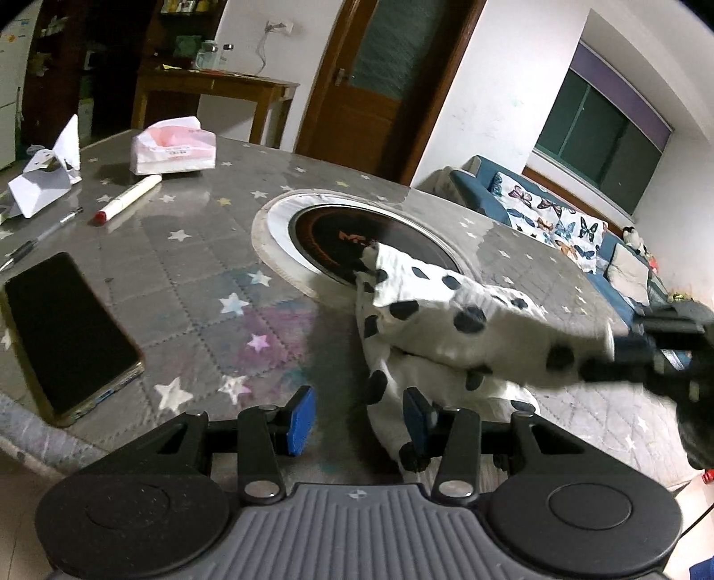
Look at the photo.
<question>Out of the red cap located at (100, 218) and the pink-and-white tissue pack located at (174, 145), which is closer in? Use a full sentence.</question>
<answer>In this photo, of the red cap located at (100, 218) and the pink-and-white tissue pack located at (174, 145), the one closer to the camera is the red cap.</answer>
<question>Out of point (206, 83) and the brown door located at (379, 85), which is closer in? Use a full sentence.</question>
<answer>In this photo, of point (206, 83) and the brown door located at (379, 85), the one closer to the camera is point (206, 83).</answer>
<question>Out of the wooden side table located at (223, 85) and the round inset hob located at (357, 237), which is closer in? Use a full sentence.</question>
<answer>In this photo, of the wooden side table located at (223, 85) and the round inset hob located at (357, 237), the one closer to the camera is the round inset hob.</answer>
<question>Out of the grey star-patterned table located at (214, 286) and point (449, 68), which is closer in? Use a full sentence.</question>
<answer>In this photo, of the grey star-patterned table located at (214, 286) and point (449, 68), the one closer to the camera is the grey star-patterned table located at (214, 286).</answer>
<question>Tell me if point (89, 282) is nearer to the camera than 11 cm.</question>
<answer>nope</answer>
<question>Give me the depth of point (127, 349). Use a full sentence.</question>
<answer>The camera sees point (127, 349) at a depth of 17.1 cm.</answer>
